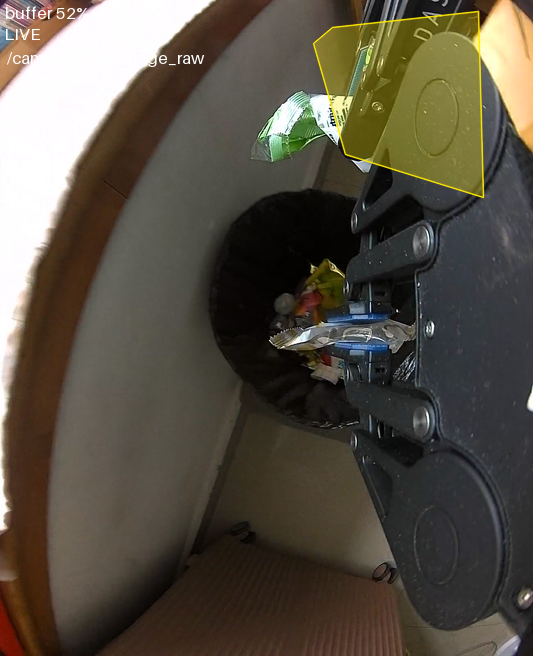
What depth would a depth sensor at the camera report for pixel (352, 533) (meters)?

roughly 0.614 m

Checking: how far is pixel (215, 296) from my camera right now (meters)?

roughly 0.370 m

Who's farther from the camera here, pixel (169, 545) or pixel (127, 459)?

pixel (169, 545)

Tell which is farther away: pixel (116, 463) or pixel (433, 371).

pixel (116, 463)

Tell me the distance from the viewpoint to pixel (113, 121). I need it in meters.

roughly 0.144 m

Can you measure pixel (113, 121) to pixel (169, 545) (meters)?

roughly 0.708 m

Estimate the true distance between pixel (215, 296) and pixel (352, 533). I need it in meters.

roughly 0.660 m

